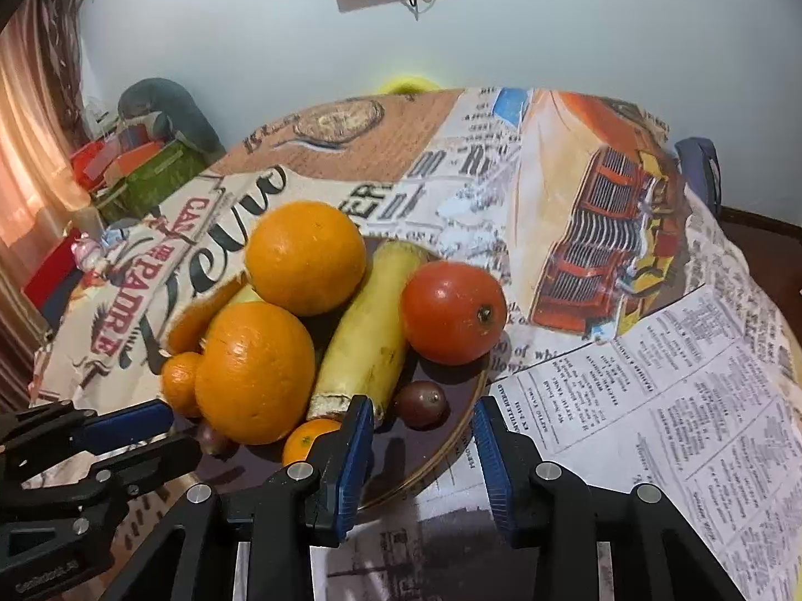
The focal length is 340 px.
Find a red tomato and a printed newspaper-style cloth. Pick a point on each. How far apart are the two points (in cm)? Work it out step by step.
Red tomato: at (453, 308), depth ≈ 13.9 cm
Printed newspaper-style cloth: at (644, 360), depth ≈ 15.8 cm
Gap in the image plane ≈ 11.2 cm
Depth gap = 15.8 - 13.9 = 1.9 cm
Straight-line distance = √(gap in the image plane² + depth gap²) = √(11.2² + 1.9²) = 11.4 cm
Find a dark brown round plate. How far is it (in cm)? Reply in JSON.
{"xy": [404, 455], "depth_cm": 14.0}
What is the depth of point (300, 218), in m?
0.157
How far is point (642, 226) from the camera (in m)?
0.235
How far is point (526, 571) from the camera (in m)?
0.109
